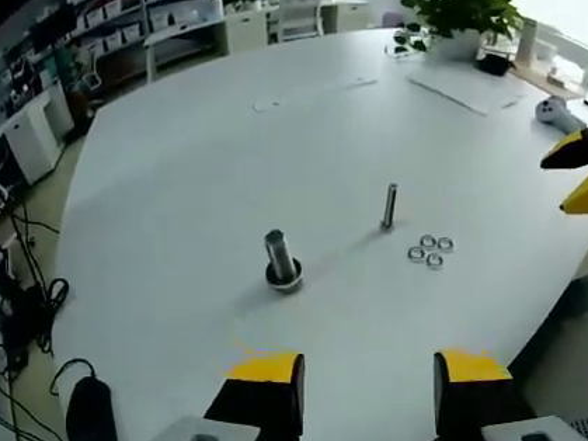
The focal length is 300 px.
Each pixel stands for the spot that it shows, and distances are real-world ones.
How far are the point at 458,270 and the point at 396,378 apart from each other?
0.13 metres

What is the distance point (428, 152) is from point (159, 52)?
5448mm

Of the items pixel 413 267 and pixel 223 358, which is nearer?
pixel 223 358

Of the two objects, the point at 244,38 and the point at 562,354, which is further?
the point at 244,38

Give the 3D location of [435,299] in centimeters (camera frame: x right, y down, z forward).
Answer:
(13.3, 7.7, 25.3)

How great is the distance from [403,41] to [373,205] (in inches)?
26.97

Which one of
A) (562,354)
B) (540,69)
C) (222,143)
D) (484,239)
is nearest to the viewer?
(562,354)

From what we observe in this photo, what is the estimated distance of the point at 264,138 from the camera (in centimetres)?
49.6

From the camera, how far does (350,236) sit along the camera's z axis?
1.061 feet

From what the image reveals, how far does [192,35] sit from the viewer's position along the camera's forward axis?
4289 millimetres

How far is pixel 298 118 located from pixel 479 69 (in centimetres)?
66.0

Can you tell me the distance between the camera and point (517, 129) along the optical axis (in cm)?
45.1

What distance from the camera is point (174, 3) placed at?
3.77 metres

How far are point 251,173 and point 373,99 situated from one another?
31.9 cm

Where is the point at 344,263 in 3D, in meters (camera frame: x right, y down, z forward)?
(0.052, 0.044, 0.301)

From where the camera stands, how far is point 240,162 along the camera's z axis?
45.5 centimetres

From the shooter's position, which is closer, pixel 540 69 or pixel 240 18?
pixel 540 69

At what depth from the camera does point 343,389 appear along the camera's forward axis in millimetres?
214

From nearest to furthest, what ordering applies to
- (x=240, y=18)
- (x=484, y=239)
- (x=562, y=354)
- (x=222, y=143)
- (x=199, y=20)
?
1. (x=562, y=354)
2. (x=484, y=239)
3. (x=222, y=143)
4. (x=240, y=18)
5. (x=199, y=20)

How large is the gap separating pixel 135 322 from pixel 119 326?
24 mm

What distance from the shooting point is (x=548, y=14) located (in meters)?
1.25

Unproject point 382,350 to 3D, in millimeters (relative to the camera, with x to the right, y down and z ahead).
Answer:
(72, 113, 231)

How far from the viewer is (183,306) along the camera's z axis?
291 millimetres
